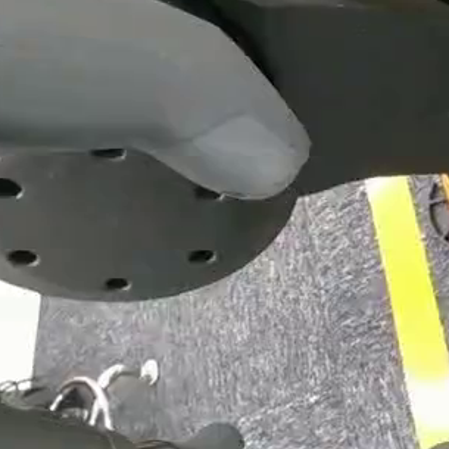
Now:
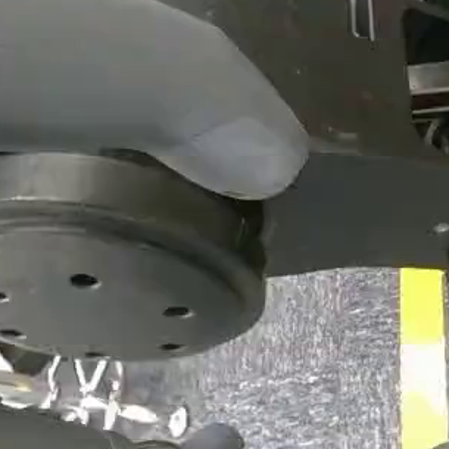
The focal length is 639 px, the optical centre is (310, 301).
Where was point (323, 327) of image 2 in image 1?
[316, 345]
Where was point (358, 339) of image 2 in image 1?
[354, 348]
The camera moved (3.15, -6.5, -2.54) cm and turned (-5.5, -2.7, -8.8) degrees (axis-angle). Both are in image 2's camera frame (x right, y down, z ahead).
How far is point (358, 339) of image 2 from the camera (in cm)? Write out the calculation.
Match in image 1: (354, 348)
Lens distortion: small
With the camera's turn undone = (354, 348) rotated by (5.5, 2.7, 8.8) degrees = (381, 295)
Parallax in y = 295 - 339 = -44 px
Pixels from centre = 295 - 301 = -6 px
Depth = (focal length · move down - pixels from centre · move ahead) / parallax = (639 · (-6.5) - (-6) · (-2.54)) / (-44) = (-4153.5 - 15.24) / (-44) = -4168.74 / (-44) = 94.7 cm
